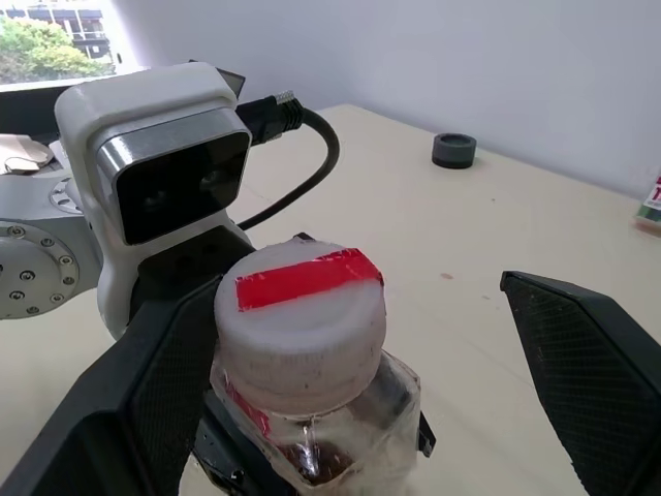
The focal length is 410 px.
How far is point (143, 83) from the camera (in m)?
0.116
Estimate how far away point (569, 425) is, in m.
0.075
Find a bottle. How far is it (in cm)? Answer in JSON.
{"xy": [306, 381], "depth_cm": 8.9}
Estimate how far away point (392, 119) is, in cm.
84.0
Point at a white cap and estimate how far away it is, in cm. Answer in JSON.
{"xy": [302, 355], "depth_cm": 8.6}
